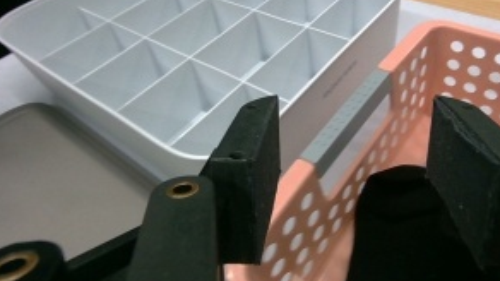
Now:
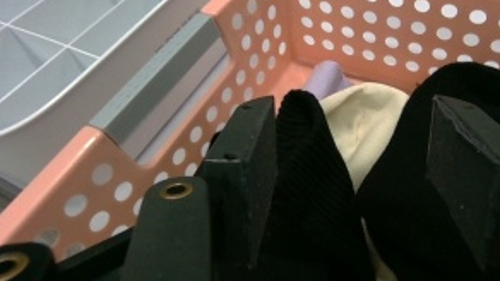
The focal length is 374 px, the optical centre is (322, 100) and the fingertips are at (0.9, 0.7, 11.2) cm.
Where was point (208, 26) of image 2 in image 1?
[385, 81]
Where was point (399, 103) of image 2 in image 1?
out of view
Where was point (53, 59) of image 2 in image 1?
[234, 91]
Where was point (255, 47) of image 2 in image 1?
[408, 100]
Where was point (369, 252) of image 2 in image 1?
out of view
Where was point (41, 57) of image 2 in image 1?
[210, 88]
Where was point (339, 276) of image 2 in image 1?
out of view
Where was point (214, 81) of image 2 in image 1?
[377, 128]
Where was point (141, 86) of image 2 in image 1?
[340, 129]
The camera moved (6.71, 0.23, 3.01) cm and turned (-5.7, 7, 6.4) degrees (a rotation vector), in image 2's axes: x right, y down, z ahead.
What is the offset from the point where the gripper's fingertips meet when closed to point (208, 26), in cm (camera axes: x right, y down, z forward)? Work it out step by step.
Match in image 1: (385, 81)
Lens distortion: small
Corrected for the turn = (385, 81) rotated by (5.7, -7, -6.4) degrees = (335, 40)
Disparity in x = 335 - 208 = 127 px
Pixels from centre = 335 - 322 = 13 px
Depth = (focal length * move right - pixels from centre * move ahead) / disparity = (374 * 6.71 - 13 * 3.01) / 127 = (2509.54 - 39.13) / 127 = 2470.41 / 127 = 19.5 cm
Right of the camera = (x - centre x) * depth / focal length = (208 - 322) * 19.5 / 374 = -5.9 cm
Down from the camera = (y - centre y) * depth / focal length = (26 - 100) * 19.5 / 374 = -3.9 cm
From the fingertips = (right, down, depth) - fingertips = (-5.9, -3.9, 19.5) - (0.9, 0.7, 11.2) = (-6.8, -4.6, 8.3) cm
Between the fingers? no
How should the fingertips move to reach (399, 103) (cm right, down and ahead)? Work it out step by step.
Match in image 1: out of view, so can't triangulate
Depth by eye: about 18.9 cm
Right of the camera = (x - centre x) * depth / focal length = (399 - 322) * 18.9 / 374 = 3.9 cm
Down from the camera = (y - centre y) * depth / focal length = (103 - 100) * 18.9 / 374 = 0.2 cm
From the fingertips = (right, down, depth) - fingertips = (3.9, 0.2, 18.9) - (0.9, 0.7, 11.2) = (3.0, -0.5, 7.7) cm
Between the fingers? no
